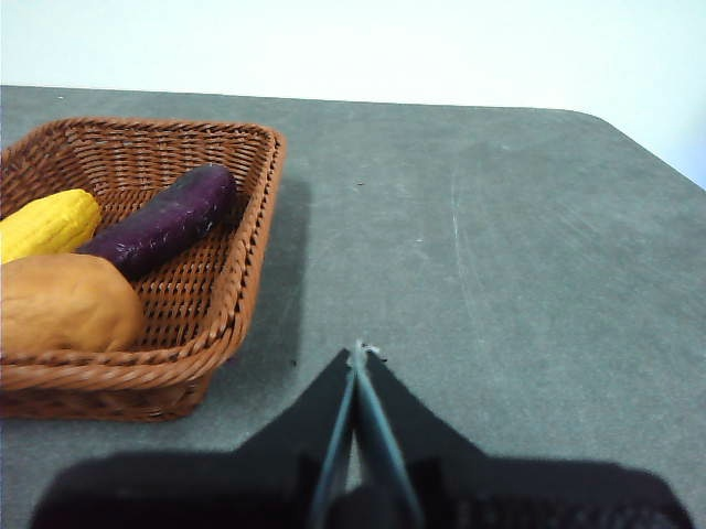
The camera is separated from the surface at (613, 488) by 54 millimeters.
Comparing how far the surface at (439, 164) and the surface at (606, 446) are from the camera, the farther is the surface at (439, 164).
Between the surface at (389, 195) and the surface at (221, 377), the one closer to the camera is the surface at (221, 377).
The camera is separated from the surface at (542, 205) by 479 millimeters.
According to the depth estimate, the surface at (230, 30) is 641 millimeters from the camera.
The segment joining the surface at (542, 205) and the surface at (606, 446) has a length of 271 millimeters.
